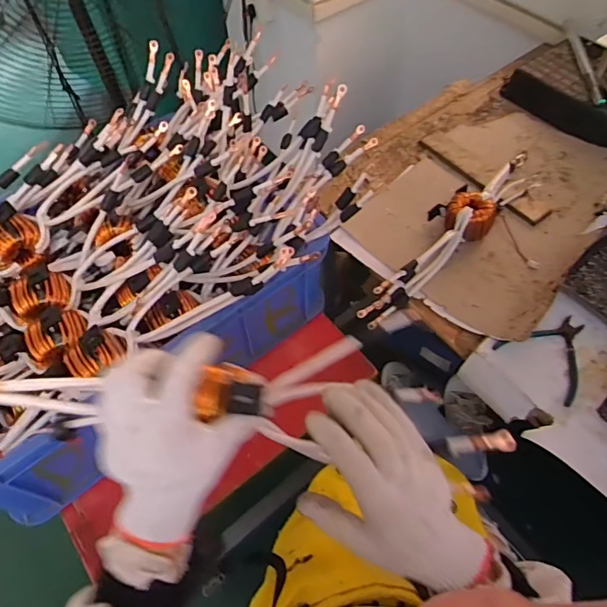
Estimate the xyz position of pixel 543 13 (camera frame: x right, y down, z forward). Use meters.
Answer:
(0.630, -0.760, 1.225)

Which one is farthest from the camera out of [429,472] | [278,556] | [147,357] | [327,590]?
[278,556]

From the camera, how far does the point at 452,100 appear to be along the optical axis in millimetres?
1129

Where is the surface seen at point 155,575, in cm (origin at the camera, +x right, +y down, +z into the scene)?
(-11.0, 20.3, 34.9)

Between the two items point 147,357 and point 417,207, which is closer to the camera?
point 147,357

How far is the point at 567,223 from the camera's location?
0.922 metres

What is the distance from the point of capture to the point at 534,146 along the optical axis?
1.048 meters

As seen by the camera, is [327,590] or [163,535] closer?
[163,535]

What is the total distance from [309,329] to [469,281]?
0.992 ft

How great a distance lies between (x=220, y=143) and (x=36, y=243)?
0.315 meters

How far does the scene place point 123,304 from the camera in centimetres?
67.3

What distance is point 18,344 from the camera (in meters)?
0.621

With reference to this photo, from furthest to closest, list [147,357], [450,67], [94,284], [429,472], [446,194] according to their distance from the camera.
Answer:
[450,67]
[446,194]
[94,284]
[429,472]
[147,357]

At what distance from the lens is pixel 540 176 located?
97.2 cm

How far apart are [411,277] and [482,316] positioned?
13.4cm

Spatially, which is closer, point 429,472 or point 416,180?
point 429,472

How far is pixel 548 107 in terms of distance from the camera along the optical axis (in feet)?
3.671

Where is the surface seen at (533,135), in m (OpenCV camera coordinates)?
(0.517, -0.377, 1.050)

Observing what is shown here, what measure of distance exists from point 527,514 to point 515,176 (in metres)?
0.666

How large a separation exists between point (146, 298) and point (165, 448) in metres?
0.331

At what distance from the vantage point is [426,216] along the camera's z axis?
0.914m

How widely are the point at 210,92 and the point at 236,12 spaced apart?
1035mm

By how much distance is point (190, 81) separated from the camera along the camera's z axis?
2.688 ft
